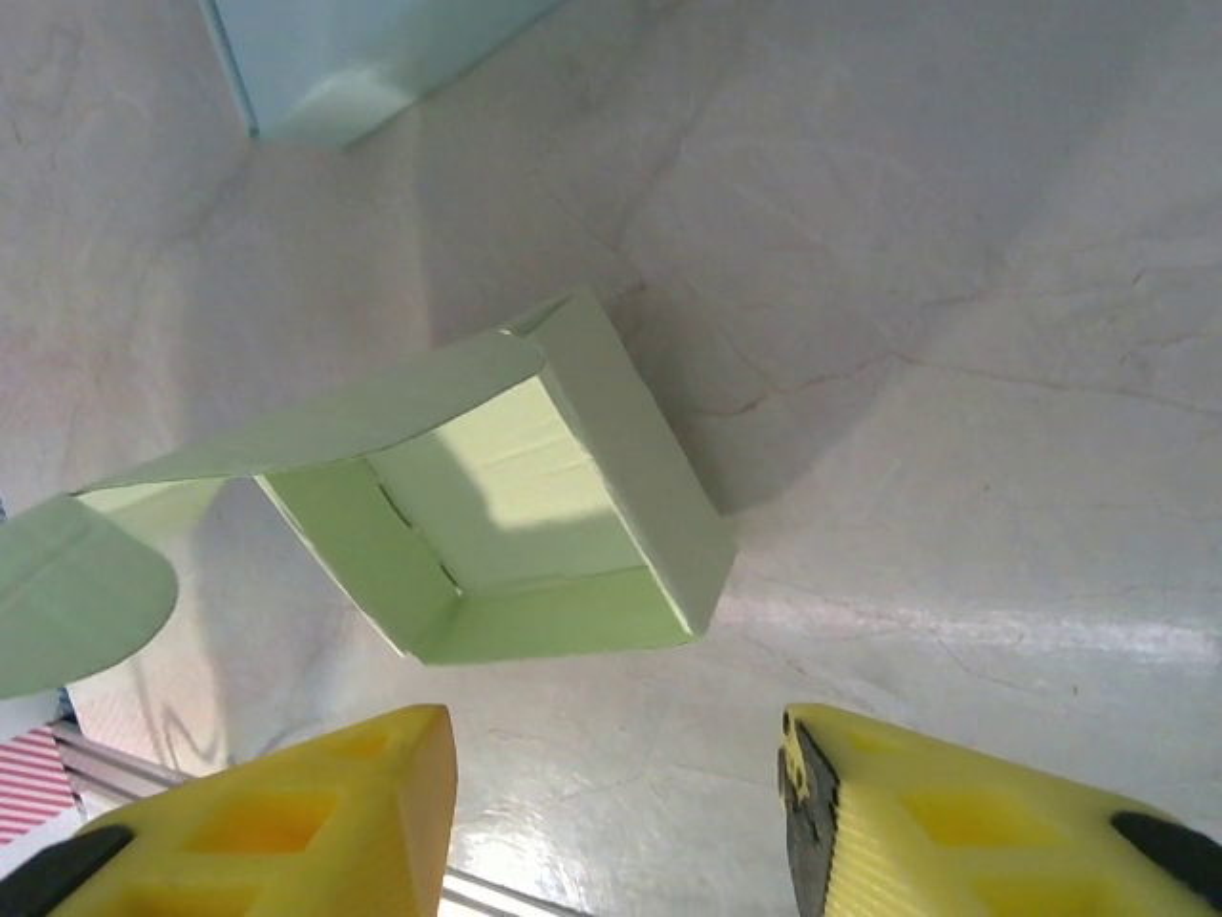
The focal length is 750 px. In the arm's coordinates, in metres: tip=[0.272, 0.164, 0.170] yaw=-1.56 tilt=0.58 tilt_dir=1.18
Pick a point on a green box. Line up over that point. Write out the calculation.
Green box: at (554, 516)
Spot straight below the gripper: (885, 465)
Gap right in the picture ≈ -0.117 m
Gap up in the picture ≈ -0.033 m
Picture right, in the arm's axes = (cos(yaw), sin(yaw)) = (cos(-1.56), sin(-1.56)) = (0.011, -1.000)
Picture up, in the arm's axes = (-sin(yaw), cos(yaw)) = (1.000, 0.011)
Move = gap right × picture right + gap up × picture up = -0.117 × (0.011, -1.000) + (-0.033) × (1.000, 0.011) = (-0.034, 0.117) m
Goal = tip + move = (0.272, 0.164) + (-0.034, 0.117) = (0.238, 0.281) m
Distance to move = √((-0.034)² + 0.117²) = 0.122 m
Lined up already (within 0.02 m)? 0.122 ≥ 0.02, so no
